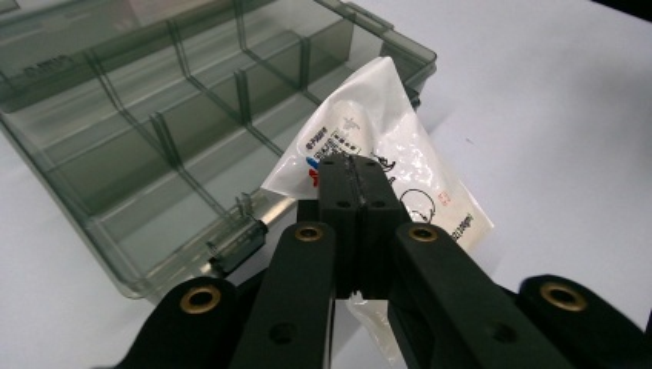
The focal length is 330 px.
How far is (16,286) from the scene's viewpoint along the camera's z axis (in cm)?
14.3

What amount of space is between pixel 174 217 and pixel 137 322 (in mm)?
50

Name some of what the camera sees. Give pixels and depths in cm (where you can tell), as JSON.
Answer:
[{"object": "smoky transparent organizer box", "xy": [154, 114]}, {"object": "packet", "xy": [419, 154], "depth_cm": 12.7}]

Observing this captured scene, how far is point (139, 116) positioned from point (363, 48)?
0.152 metres

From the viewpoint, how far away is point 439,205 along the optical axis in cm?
11.8

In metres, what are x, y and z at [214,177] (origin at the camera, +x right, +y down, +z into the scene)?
(-0.061, -0.004, 0.183)

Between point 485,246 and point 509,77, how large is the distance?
0.523 feet

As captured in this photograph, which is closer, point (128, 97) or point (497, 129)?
point (128, 97)

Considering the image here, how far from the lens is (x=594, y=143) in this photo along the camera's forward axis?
0.750ft

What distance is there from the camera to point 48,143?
0.185m

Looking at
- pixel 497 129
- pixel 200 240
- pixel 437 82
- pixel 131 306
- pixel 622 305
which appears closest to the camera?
pixel 200 240

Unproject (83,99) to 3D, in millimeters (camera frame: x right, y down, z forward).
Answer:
(-137, -48, 187)

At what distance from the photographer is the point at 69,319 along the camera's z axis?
0.453 feet

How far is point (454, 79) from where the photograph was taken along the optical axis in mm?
255

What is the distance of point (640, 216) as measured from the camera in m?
0.197

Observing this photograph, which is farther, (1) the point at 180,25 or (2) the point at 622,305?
(1) the point at 180,25

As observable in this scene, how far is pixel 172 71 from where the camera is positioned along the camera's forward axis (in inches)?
8.62

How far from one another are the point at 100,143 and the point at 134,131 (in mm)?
14
